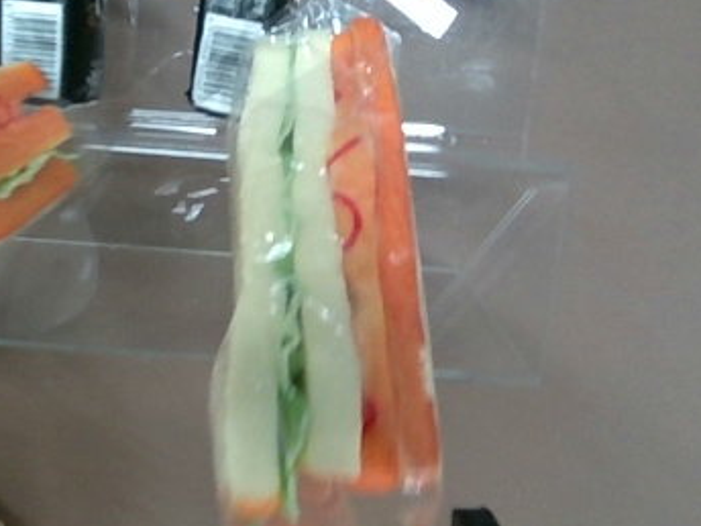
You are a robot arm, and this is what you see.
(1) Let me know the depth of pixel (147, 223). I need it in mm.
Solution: roughly 414 mm
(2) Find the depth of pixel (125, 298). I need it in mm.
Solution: roughly 422 mm
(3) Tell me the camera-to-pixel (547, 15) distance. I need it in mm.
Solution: roughly 405 mm
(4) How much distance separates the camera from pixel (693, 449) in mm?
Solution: roughly 465 mm
